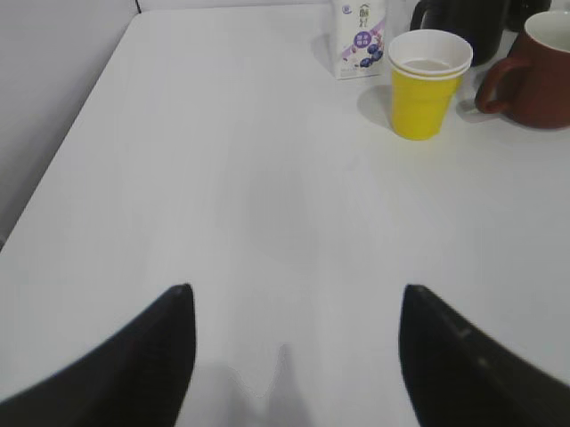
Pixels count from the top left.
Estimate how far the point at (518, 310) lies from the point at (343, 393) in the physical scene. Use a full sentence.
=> The vector from the point at (343, 393) to the point at (518, 310) has a length of 13.5 cm.
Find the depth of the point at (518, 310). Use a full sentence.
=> From the viewpoint of this photo, the point at (518, 310) is 30.4 cm away.
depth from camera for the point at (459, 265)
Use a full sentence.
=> The distance between the lens and the point at (459, 265) is 33.1 cm.
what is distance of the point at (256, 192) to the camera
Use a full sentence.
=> The distance between the lens and the point at (256, 192) is 39.5 cm.
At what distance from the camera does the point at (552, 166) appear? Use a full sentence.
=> The point at (552, 166) lies at roughly 39.3 cm from the camera.
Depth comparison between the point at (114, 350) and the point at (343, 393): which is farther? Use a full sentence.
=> Measured from the camera, the farther of the point at (114, 350) and the point at (343, 393) is the point at (343, 393).
